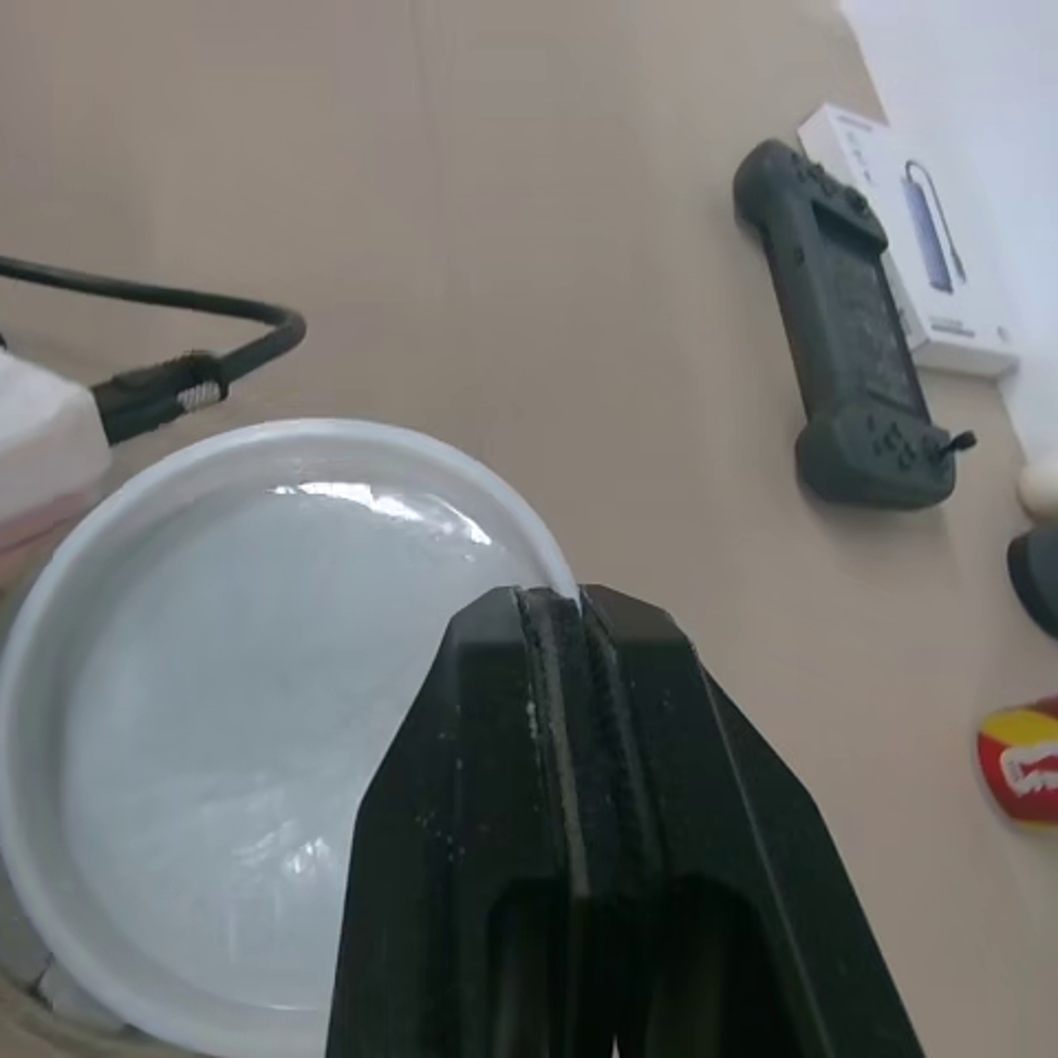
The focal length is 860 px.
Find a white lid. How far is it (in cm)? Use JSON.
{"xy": [219, 655], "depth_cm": 10.5}
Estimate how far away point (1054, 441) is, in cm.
51.2
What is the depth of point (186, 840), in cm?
9.9
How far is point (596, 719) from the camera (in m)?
0.068
